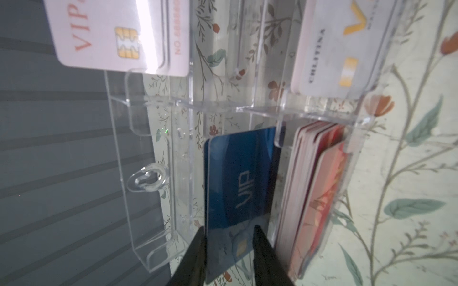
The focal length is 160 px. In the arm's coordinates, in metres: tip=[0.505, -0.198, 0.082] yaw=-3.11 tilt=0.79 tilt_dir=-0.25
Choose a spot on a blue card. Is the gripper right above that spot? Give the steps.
Blue card: pixel (238, 178)
Going straight down, the gripper lands at: (227, 236)
Error right in the picture ≈ 0.003 m
Error up in the picture ≈ 0.034 m
Picture right, in the arm's axes = (cos(yaw), sin(yaw)) = (cos(-3.11), sin(-3.11)) = (-1.000, -0.032)
Picture up, in the arm's axes = (-sin(yaw), cos(yaw)) = (0.032, -1.000)
Move = error right × picture right + error up × picture up = 0.003 × (-1.000, -0.032) + 0.034 × (0.032, -1.000) = (-0.002, -0.034) m
Target = tip + move = (0.505, -0.198) + (-0.002, -0.034) = (0.503, -0.232) m
Distance to move = √((-0.002)² + (-0.034)²) = 0.034 m
Lined up (within 0.02 m)? 0.034 ≥ 0.02, so no
